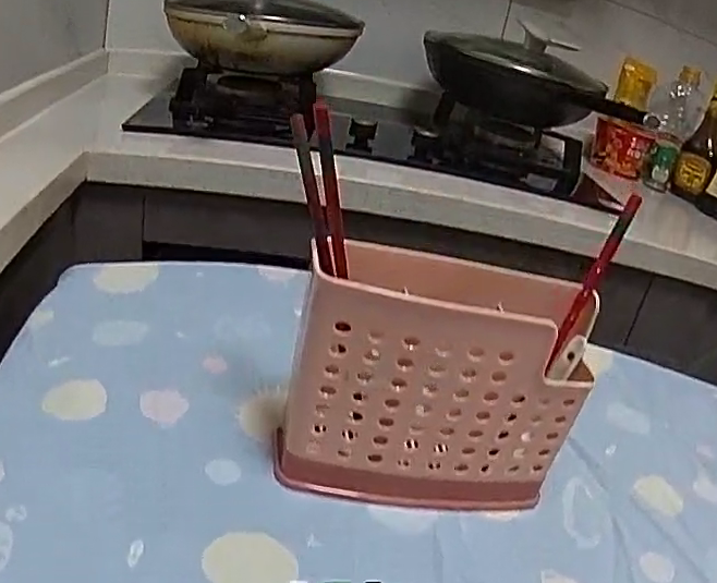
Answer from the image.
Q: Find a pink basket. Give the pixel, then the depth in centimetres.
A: (433, 408), 39 cm
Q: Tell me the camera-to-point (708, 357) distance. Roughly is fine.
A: It's 100 cm away.
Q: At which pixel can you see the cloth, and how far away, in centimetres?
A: (117, 549), 33 cm
